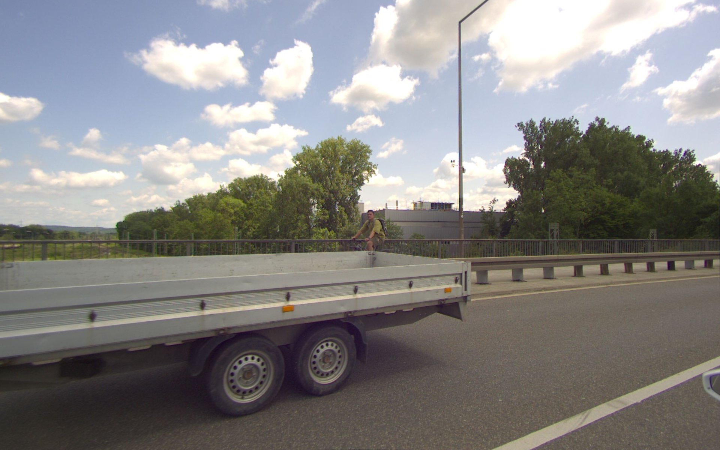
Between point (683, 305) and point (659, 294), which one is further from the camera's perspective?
point (659, 294)

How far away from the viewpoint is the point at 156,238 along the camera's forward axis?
7933 mm

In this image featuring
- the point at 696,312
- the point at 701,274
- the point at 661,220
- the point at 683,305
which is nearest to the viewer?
the point at 696,312

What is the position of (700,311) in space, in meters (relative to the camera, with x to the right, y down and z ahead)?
(6.21, 1.48, 6.79)

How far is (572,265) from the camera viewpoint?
36.6 feet

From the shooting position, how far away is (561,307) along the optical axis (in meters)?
6.76

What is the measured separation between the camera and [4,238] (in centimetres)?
669

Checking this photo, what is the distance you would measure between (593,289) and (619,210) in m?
59.1

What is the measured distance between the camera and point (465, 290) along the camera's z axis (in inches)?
155

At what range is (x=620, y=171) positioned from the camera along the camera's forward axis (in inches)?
2528

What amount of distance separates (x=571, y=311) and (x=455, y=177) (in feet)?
23.0

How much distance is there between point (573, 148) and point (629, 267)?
6842 cm

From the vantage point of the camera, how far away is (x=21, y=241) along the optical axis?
6756 millimetres

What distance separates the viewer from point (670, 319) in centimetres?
615

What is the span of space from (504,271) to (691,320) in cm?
419

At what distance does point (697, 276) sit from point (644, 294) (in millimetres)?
5253

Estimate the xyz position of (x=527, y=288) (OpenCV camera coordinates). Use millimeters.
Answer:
(3941, 1385, 8827)

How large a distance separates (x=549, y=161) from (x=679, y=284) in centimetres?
7423

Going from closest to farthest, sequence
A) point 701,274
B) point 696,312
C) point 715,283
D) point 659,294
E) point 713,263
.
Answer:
point 696,312
point 659,294
point 715,283
point 701,274
point 713,263

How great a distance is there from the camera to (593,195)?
55.8 meters

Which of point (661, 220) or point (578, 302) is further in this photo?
point (661, 220)

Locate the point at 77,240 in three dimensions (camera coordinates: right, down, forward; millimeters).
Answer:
(-5555, 240, 7195)

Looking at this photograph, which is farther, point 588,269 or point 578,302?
point 588,269
